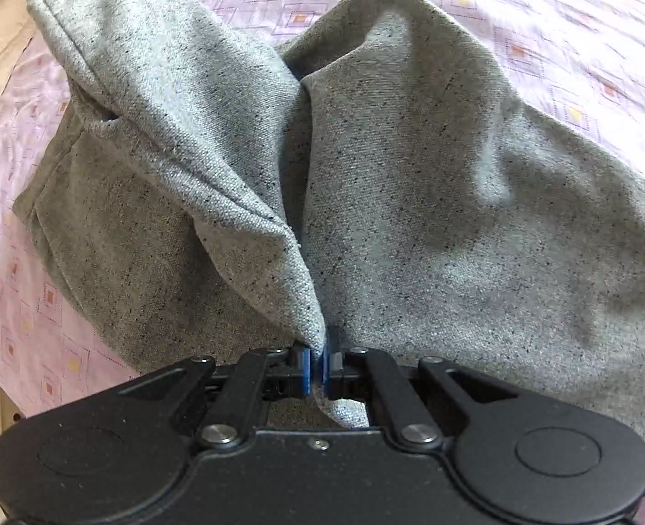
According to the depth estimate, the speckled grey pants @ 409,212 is 0.15 meters from the camera.
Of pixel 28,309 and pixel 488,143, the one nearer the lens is pixel 488,143.
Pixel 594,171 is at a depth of 0.13 meters.
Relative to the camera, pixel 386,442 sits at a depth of 0.06 meters.
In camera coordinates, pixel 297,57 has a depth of 0.17 meters.
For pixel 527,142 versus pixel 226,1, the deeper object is pixel 226,1.
